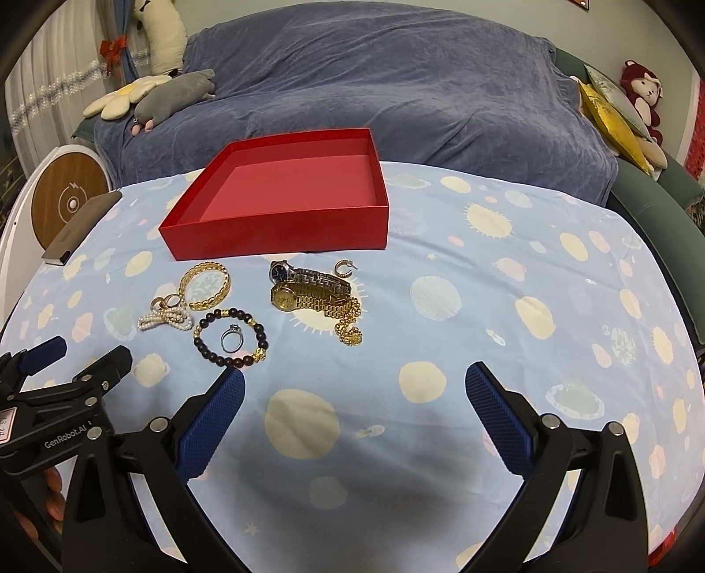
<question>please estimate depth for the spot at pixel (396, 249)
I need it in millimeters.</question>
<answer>About 266 millimeters.</answer>
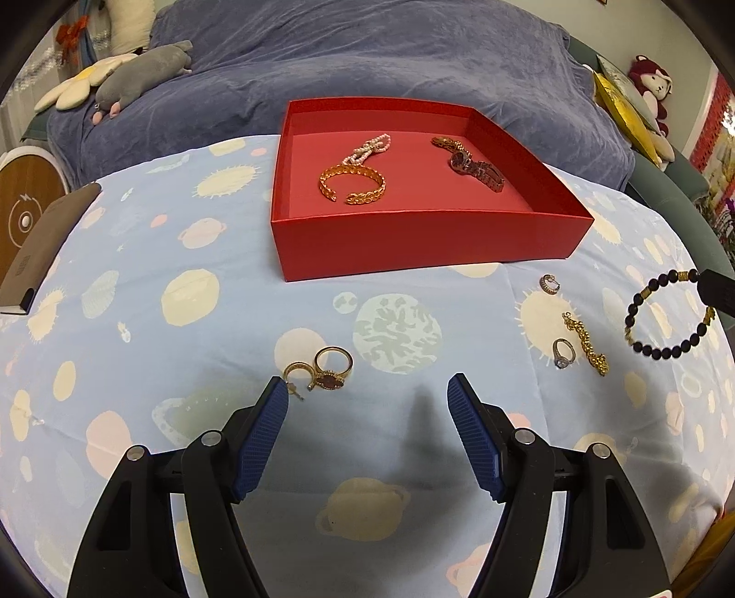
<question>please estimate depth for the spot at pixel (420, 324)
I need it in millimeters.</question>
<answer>About 166 millimeters.</answer>
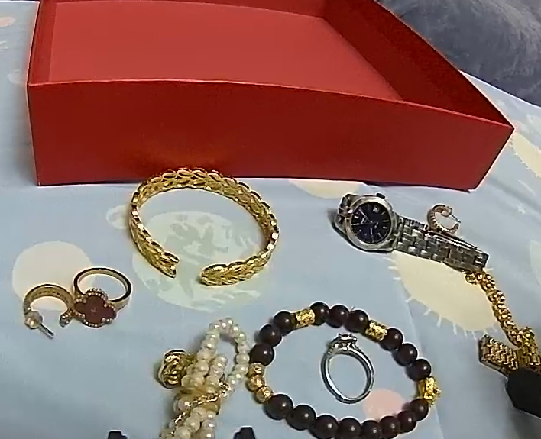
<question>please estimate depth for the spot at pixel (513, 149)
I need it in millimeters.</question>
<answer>About 358 millimeters.</answer>
